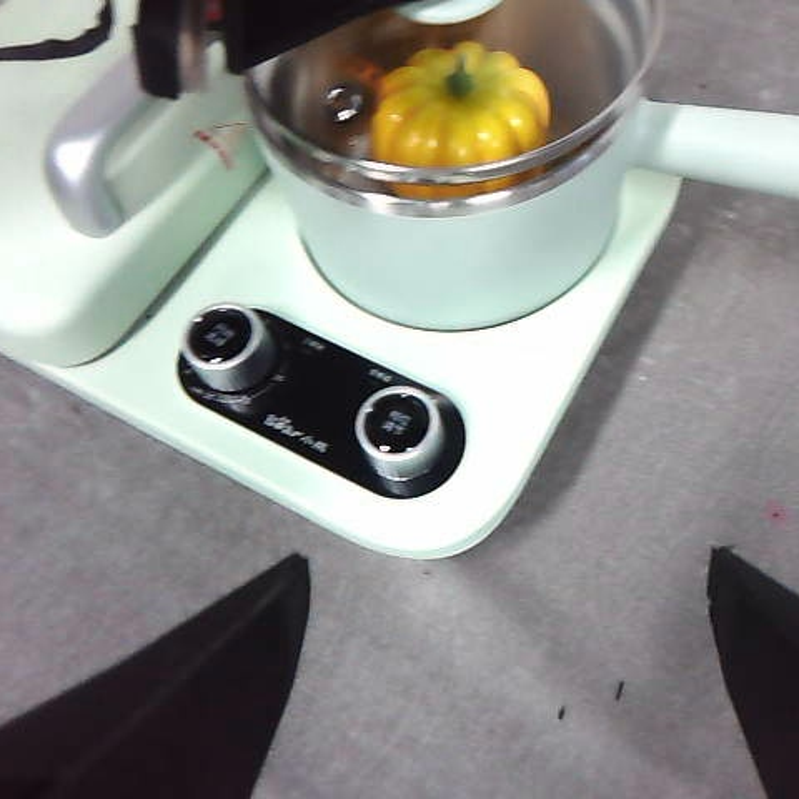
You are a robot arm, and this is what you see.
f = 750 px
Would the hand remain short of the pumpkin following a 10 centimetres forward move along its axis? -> Yep
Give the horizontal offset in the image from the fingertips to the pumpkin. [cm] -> 1.9 left
